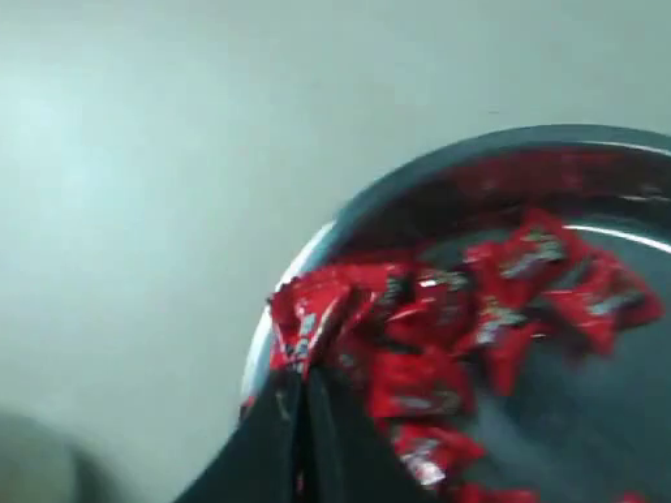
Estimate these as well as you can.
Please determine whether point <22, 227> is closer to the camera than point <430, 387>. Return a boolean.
False
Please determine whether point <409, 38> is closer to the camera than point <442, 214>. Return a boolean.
False
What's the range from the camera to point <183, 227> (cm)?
26.4cm.
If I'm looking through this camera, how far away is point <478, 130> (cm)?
27.2cm.
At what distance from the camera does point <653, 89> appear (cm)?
27.4cm.
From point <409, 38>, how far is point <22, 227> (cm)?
18.6cm.
